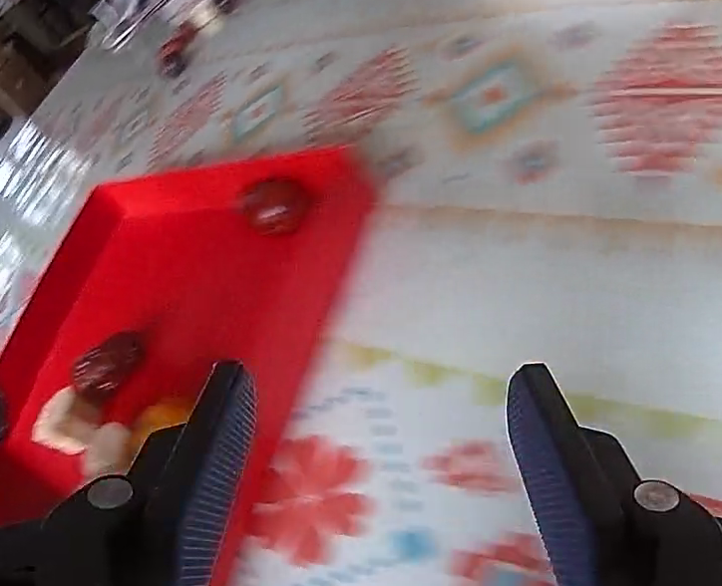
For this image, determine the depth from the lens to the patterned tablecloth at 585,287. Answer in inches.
8.3 inches.
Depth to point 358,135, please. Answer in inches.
13.1 inches.
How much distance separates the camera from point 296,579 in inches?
8.3 inches.
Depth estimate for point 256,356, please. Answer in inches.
9.4 inches.
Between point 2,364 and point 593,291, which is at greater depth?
Point 2,364.
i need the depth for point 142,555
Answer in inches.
2.9 inches.
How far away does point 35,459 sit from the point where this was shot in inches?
12.9 inches.
